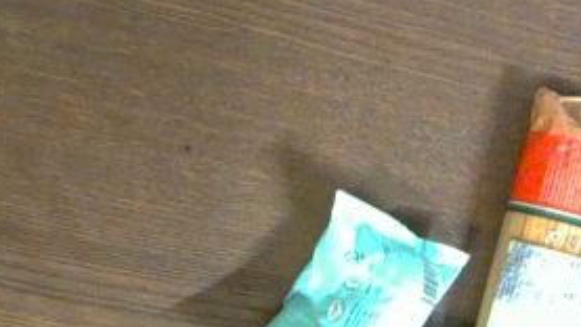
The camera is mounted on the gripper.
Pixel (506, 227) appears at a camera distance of 41.0 cm.
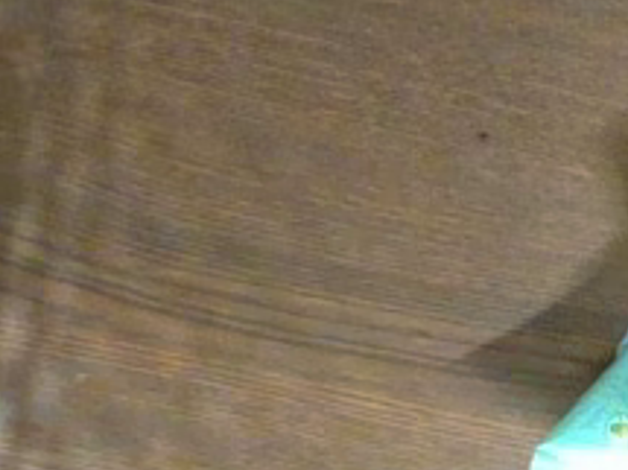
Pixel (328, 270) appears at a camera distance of 37.9 cm.
